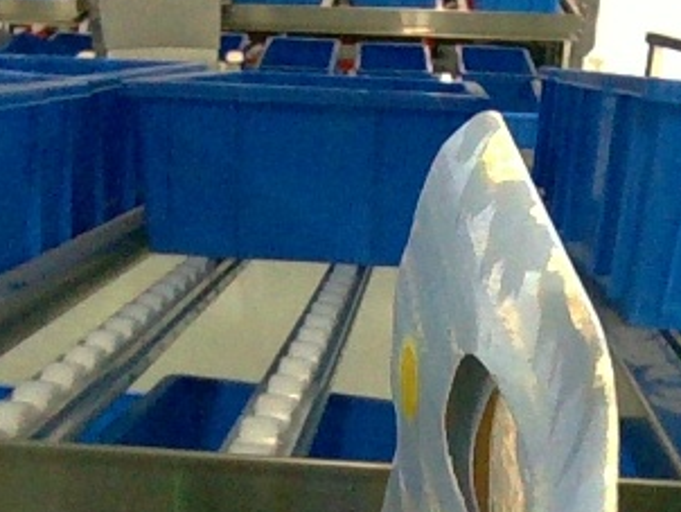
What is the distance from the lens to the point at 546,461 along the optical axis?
7.8 centimetres

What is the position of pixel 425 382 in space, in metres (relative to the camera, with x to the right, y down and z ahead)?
(0.011, 0.017, 0.120)

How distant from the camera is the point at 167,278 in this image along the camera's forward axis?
911mm

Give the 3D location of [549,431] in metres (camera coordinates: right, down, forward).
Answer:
(0.019, 0.016, 0.079)

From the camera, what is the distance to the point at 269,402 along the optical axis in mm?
621

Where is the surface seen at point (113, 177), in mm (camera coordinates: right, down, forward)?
(-198, -68, 825)

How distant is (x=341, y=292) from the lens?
924 millimetres

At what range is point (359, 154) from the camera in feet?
2.706

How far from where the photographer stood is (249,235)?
855 millimetres

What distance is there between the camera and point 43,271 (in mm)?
679

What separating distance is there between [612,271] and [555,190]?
0.794 feet

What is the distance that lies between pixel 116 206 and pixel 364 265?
231 mm

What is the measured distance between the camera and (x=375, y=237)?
2.768 ft

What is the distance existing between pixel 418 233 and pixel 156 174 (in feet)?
2.412

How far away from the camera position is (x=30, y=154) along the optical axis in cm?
69.6

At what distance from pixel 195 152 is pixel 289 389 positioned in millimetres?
276
